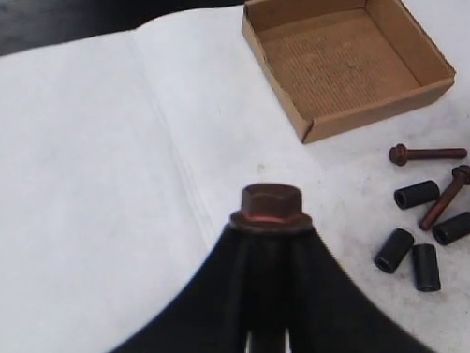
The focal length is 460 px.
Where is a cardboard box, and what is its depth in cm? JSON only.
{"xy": [345, 57], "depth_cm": 48.2}
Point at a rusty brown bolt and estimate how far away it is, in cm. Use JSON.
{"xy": [400, 154], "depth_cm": 40.8}
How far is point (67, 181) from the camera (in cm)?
37.4
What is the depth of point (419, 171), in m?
0.418
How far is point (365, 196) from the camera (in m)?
0.398
